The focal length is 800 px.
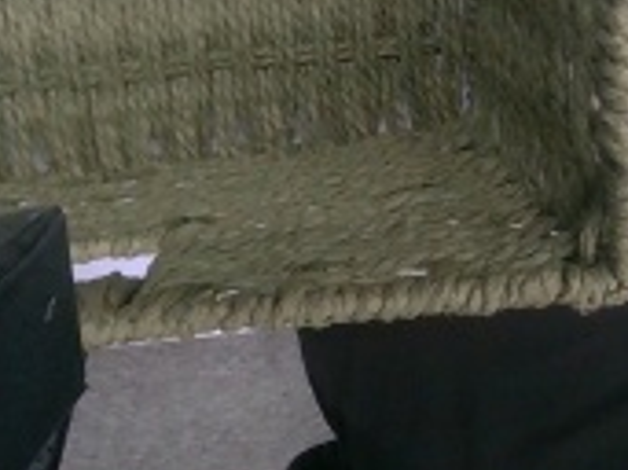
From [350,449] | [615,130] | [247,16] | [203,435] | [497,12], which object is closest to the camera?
[615,130]

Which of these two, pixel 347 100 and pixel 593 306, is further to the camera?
pixel 347 100

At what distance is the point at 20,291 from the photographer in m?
0.082

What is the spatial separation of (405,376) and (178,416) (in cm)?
76.2

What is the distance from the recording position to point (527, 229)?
0.158 metres

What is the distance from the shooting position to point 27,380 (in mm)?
85

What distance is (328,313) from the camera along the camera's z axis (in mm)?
142

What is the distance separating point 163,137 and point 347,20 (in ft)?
0.209

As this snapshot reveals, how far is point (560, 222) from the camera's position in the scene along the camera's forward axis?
0.516 ft

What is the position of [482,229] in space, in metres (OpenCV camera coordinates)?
(0.035, -0.001, 0.161)

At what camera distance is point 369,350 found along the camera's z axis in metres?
0.351

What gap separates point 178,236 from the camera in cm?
18.0

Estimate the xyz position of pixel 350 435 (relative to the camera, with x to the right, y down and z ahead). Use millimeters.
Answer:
(19, 95, 387)

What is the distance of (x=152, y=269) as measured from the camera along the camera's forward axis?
161 mm

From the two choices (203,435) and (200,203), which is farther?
(203,435)

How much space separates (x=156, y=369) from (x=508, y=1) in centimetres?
92.0

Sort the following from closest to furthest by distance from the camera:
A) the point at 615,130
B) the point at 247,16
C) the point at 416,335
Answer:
the point at 615,130, the point at 247,16, the point at 416,335

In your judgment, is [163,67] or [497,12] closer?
[497,12]

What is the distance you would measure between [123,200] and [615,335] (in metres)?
0.202

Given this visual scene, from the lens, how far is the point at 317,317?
0.142 meters

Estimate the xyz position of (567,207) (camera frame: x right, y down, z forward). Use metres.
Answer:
(0.050, -0.005, 0.154)

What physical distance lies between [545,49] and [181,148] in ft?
0.390

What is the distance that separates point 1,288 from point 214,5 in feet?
0.528
